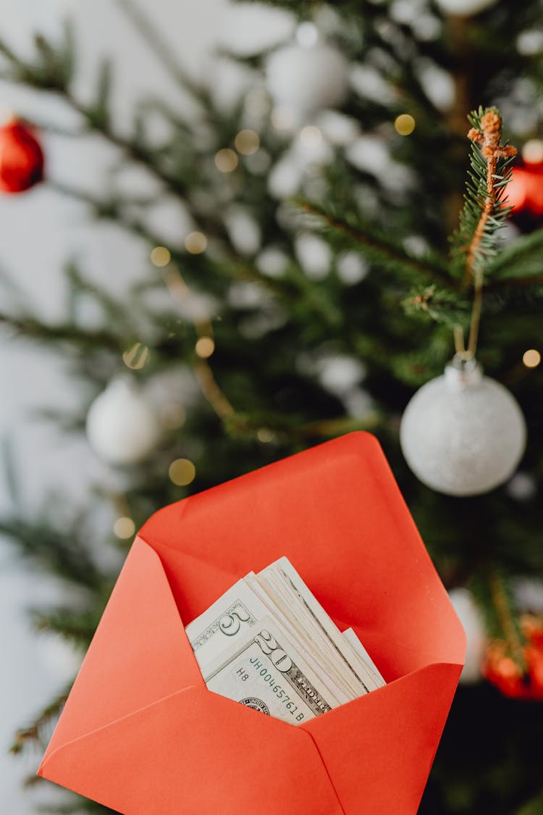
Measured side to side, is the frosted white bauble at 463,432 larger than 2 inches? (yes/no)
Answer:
yes
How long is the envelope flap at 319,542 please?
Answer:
6.9 inches
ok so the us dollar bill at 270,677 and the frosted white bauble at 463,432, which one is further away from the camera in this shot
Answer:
the frosted white bauble
